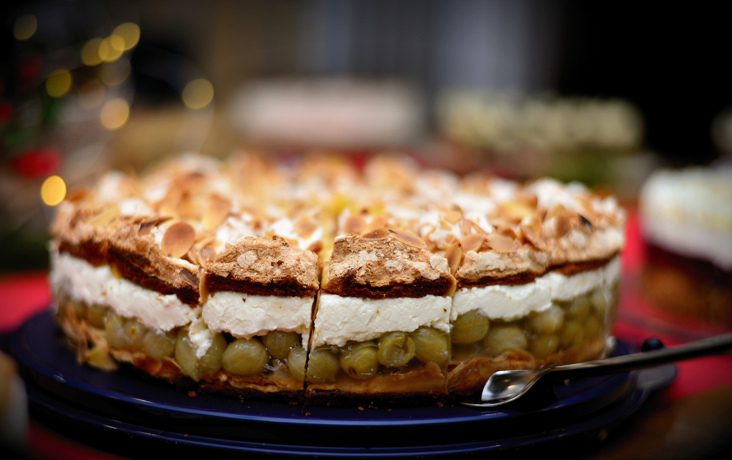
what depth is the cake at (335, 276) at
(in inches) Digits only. 16.0
